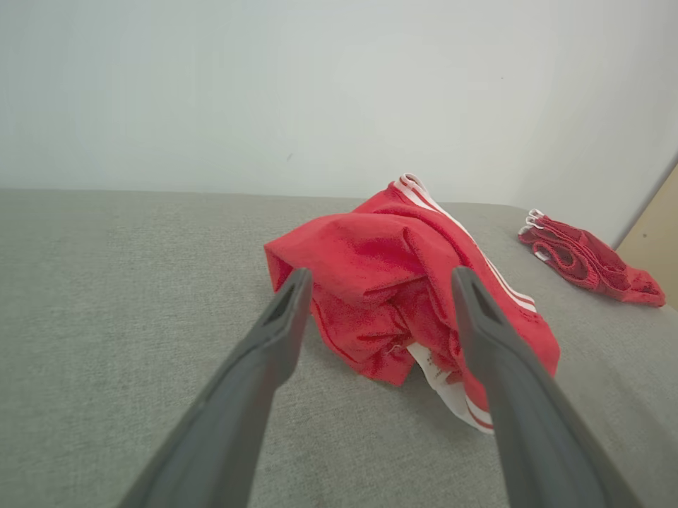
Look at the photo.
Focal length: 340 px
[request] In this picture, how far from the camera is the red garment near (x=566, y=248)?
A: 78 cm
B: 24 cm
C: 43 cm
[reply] C
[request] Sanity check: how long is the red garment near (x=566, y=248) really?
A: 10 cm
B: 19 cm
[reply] B
